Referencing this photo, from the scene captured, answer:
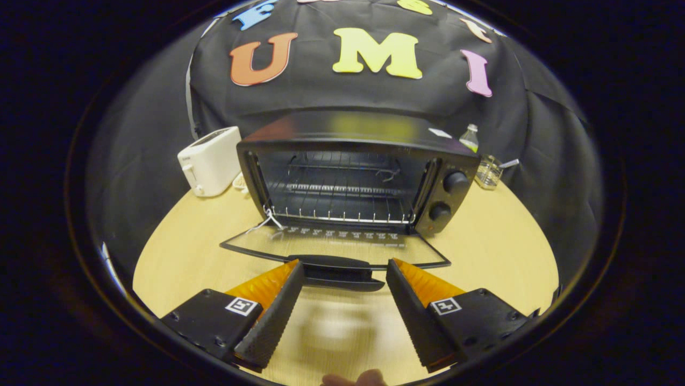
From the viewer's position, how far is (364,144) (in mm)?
182

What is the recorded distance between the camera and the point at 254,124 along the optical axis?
23.47 inches

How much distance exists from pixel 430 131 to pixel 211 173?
1.637 feet

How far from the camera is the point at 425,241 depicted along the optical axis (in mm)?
269

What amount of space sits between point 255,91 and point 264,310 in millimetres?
760

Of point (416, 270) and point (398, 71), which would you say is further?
point (398, 71)

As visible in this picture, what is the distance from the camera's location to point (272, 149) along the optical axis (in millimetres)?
196

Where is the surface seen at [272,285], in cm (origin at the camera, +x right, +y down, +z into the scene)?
(-4.9, 7.3, 9.6)

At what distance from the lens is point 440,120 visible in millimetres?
566

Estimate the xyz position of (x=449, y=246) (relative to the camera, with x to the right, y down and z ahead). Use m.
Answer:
(0.202, 0.116, 0.266)

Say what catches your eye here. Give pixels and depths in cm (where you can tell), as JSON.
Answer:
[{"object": "oven", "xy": [353, 176]}, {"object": "white toaster", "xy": [209, 160], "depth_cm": 33.0}, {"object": "door handle", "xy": [337, 271], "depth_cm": 15.2}, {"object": "table", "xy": [493, 246]}, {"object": "glass", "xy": [489, 172]}, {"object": "rack", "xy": [342, 201]}]

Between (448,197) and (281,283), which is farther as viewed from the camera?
(448,197)

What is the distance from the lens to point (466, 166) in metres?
0.183

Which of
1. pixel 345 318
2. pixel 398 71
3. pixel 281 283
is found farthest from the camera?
pixel 398 71

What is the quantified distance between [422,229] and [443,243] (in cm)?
6.9

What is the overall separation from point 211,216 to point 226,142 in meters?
0.232

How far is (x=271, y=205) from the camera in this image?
0.950 ft

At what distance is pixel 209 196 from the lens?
14.98 inches
